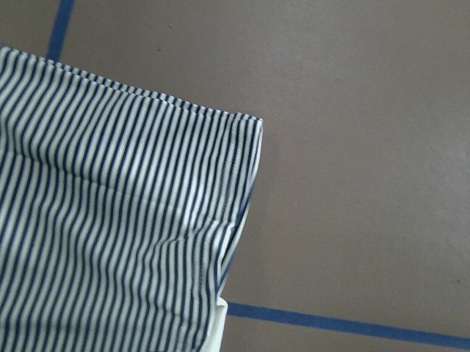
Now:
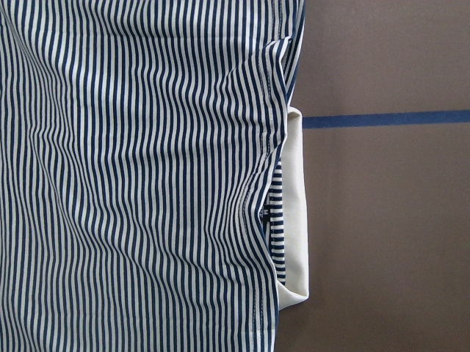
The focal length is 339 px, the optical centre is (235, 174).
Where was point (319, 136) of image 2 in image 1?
[239, 325]
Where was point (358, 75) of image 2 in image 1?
[289, 269]
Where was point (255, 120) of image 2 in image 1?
[177, 310]
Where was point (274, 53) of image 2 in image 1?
[214, 247]
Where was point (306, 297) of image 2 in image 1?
out of view
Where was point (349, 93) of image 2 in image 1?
[277, 286]
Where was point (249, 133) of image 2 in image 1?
[165, 322]
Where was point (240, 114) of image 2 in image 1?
[160, 297]
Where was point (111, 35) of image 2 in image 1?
[23, 154]
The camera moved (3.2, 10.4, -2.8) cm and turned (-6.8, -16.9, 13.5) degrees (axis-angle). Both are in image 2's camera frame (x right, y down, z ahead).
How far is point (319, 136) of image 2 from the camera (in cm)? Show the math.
Match in image 1: (239, 325)
Lens distortion: small
Without the rotation = (239, 325) rotated by (6.8, 16.9, -13.5) degrees = (371, 270)
Disparity in y = 270 − 136 = 134 px
Pixels from centre = 270 − 174 = 96 px
Depth = (focal length × move down − pixels from centre × move ahead) / disparity = (339 × 10.4 − 96 × (-2.8)) / 134 = (3525.6 − (-268.8)) / 134 = 3794.4 / 134 = 28.3 cm
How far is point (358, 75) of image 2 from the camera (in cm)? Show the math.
Match in image 1: (289, 269)
Lens distortion: small
Without the rotation = (289, 269) rotated by (6.8, 16.9, -13.5) degrees = (415, 206)
Disparity in y = 206 − 75 = 131 px
Pixels from centre = 206 − 174 = 32 px
Depth = (focal length × move down − pixels from centre × move ahead) / disparity = (339 × 10.4 − 32 × (-2.8)) / 131 = (3525.6 − (-89.6)) / 131 = 3615.2 / 131 = 27.6 cm
